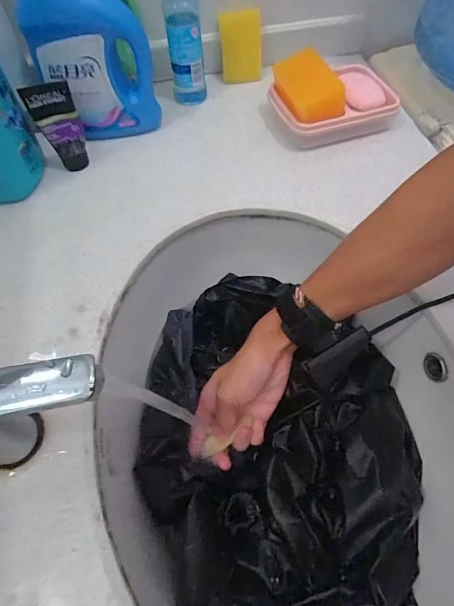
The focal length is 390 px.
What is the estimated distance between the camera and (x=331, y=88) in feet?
1.511

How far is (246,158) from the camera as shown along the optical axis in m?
0.512

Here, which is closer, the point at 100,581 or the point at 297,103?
the point at 100,581

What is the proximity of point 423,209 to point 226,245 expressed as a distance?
0.268 m

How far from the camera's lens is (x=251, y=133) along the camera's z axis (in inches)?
21.28

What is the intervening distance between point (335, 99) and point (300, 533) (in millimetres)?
475

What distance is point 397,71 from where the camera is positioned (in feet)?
1.982

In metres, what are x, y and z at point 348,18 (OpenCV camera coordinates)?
(0.196, -0.463, 0.606)

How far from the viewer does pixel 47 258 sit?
43.3 centimetres

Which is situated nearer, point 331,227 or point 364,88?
point 331,227

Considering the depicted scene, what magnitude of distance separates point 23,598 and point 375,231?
1.223 feet

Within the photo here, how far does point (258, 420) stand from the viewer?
1.350 ft

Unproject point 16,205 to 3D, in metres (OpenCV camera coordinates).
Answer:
(-0.260, -0.122, 0.473)

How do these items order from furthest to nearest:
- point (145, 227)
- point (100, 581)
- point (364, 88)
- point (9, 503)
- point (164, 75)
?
point (164, 75)
point (364, 88)
point (145, 227)
point (9, 503)
point (100, 581)

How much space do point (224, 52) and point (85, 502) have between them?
62.1 centimetres

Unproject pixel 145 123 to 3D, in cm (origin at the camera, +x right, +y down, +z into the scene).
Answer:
(-11.3, -25.1, 52.7)

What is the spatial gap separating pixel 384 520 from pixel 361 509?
0.067ft

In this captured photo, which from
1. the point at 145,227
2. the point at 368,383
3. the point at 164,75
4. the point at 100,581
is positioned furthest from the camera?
the point at 164,75

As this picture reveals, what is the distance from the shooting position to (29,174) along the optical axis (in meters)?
0.474

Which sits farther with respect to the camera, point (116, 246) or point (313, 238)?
point (313, 238)

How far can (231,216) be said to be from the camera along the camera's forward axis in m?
0.467

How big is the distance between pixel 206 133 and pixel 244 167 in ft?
0.298

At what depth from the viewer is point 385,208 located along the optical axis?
0.312 m
